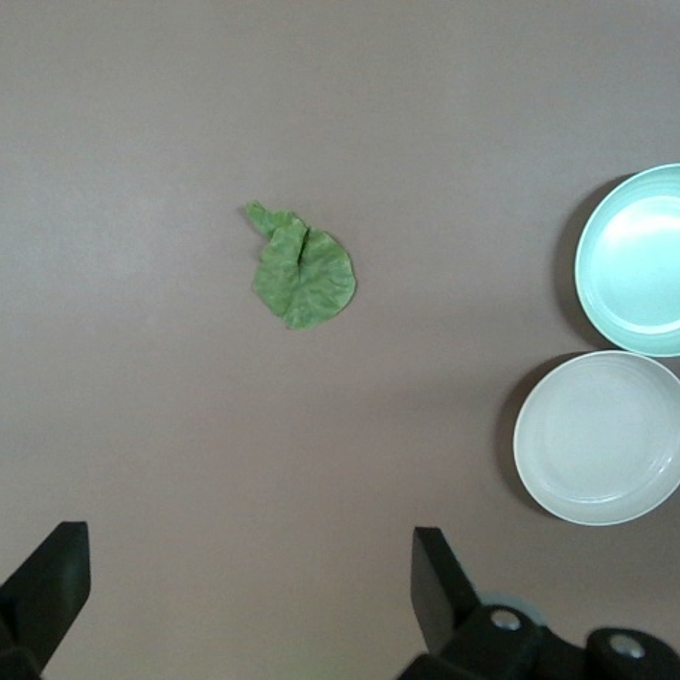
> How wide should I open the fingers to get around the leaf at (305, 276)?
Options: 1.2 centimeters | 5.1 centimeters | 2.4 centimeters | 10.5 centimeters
10.5 centimeters
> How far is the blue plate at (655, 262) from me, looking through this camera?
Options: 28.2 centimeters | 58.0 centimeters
58.0 centimeters
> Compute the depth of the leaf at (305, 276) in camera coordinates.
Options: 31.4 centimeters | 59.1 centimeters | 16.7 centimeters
59.1 centimeters
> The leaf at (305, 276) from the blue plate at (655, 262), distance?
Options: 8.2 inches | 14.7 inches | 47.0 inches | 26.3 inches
14.7 inches
